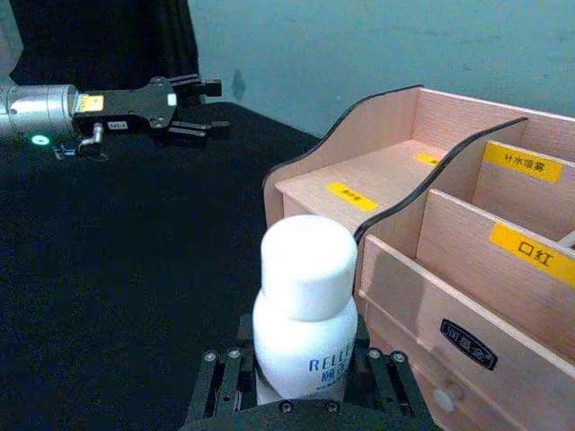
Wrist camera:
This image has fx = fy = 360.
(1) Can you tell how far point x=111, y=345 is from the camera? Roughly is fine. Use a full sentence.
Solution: From the look of it, point x=111, y=345 is 27 centimeters from the camera.
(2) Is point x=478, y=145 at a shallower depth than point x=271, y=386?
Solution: no
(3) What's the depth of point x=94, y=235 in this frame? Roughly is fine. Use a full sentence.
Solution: Point x=94, y=235 has a depth from the camera of 40 centimeters.
